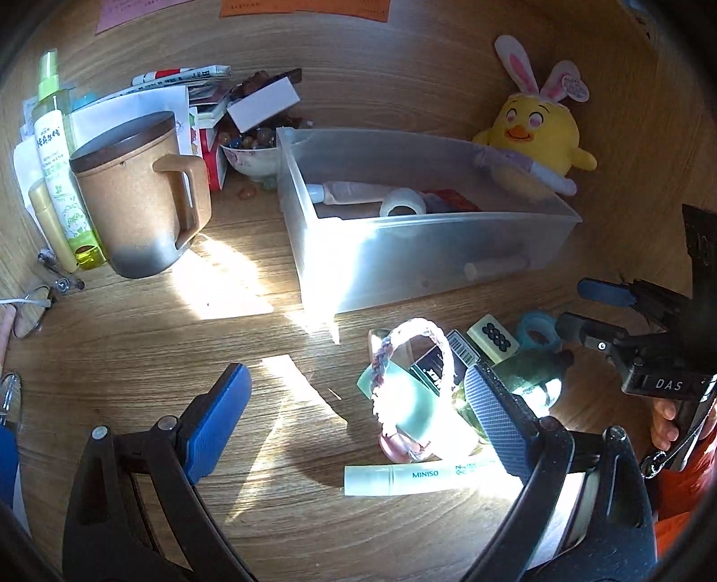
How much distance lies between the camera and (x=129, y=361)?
13.0cm

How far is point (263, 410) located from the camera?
132 mm

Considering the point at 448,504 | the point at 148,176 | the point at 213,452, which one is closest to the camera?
the point at 213,452

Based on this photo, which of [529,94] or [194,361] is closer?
[194,361]

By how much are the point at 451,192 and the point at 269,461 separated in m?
0.330

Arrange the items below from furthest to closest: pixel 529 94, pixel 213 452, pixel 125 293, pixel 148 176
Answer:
pixel 529 94
pixel 125 293
pixel 148 176
pixel 213 452

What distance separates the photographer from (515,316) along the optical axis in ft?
0.656

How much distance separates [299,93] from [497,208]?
0.293 m

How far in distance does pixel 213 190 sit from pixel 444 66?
359mm

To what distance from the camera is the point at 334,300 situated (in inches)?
6.48

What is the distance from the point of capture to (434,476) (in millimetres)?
100

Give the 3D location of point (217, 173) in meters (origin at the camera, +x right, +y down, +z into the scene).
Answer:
(-0.142, -0.118, 0.234)

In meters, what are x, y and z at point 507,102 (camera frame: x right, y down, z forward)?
(0.238, -0.302, 0.317)

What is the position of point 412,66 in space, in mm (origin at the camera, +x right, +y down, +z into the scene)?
(75, -313, 285)

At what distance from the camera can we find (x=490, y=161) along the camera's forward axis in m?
0.289

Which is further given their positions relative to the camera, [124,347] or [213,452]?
[124,347]

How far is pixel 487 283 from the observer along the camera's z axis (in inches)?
8.71

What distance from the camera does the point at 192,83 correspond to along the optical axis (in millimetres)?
143

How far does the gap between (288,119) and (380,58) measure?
0.155 metres

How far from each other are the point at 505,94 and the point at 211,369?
1.804 ft

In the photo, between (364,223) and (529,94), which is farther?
(529,94)

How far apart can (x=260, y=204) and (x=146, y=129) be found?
0.152 metres

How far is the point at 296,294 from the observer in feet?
0.619
